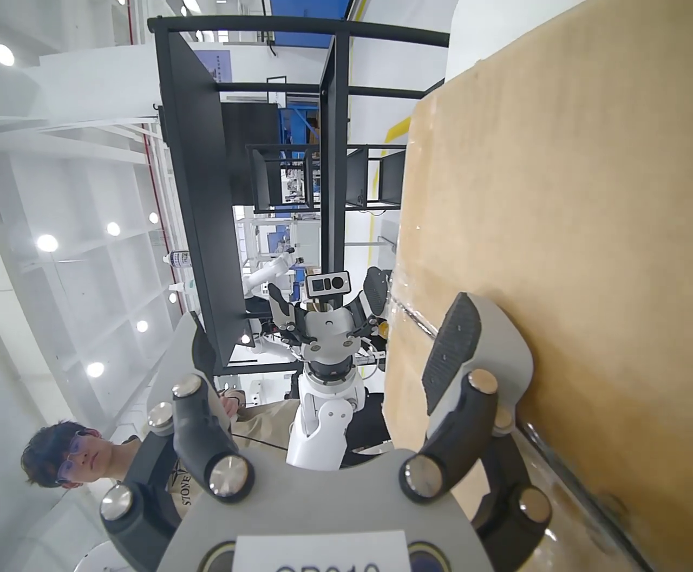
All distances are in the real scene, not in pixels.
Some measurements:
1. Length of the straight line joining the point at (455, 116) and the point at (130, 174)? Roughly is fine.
570 cm
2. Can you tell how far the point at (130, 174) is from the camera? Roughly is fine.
414 cm
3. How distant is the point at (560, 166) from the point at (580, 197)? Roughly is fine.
1 cm
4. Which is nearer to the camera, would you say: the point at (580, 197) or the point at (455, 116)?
the point at (580, 197)
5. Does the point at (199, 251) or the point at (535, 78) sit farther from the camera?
the point at (199, 251)
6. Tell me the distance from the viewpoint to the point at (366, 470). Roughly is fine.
6 cm
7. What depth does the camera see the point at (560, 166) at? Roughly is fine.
7 cm
